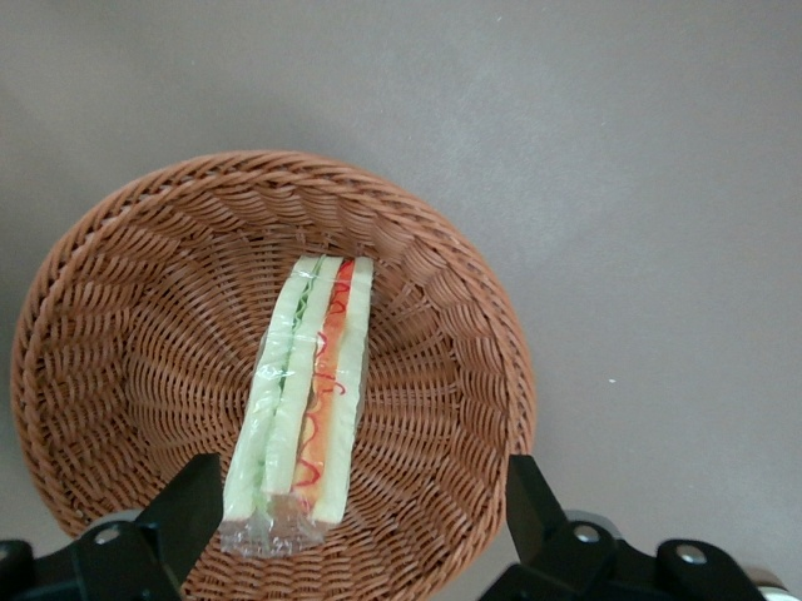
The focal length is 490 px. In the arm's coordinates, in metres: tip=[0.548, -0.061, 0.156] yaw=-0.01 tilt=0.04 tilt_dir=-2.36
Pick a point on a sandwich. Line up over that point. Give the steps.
Sandwich: pixel (311, 398)
Spot straight below the gripper: (390, 346)
Error right in the image: about -0.033 m
Error up in the image: about -0.002 m
Image right, in the arm's axes = (cos(yaw), sin(yaw)) = (cos(-0.01), sin(-0.01)) = (1.000, -0.010)
Image up, in the arm's axes = (-sin(yaw), cos(yaw)) = (0.010, 1.000)
Move = error right * image right + error up * image up = -0.033 * (1.000, -0.010) + (-0.002) * (0.010, 1.000) = (-0.033, -0.002) m
New position = tip + move = (0.548, -0.061) + (-0.033, -0.002) = (0.515, -0.063) m
Length of the move = sqrt((-0.033)^2 + (-0.002)^2) = 0.033 m
Lined up before the move (within 0.02 m)? 0.033 >= 0.02, so no
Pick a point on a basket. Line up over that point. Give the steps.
Basket: pixel (112, 314)
Spot straight below the gripper: (390, 346)
Error right in the image: about -0.168 m
Error up in the image: about 0.022 m
Image right, in the arm's axes = (cos(yaw), sin(yaw)) = (cos(-0.01), sin(-0.01)) = (1.000, -0.010)
Image up, in the arm's axes = (-sin(yaw), cos(yaw)) = (0.010, 1.000)
Move = error right * image right + error up * image up = -0.168 * (1.000, -0.010) + 0.022 * (0.010, 1.000) = (-0.168, 0.024) m
New position = tip + move = (0.548, -0.061) + (-0.168, 0.024) = (0.380, -0.037) m
Length of the move = sqrt((-0.168)^2 + 0.024^2) = 0.170 m
Lined up before the move (within 0.02 m)? 0.170 >= 0.02, so no
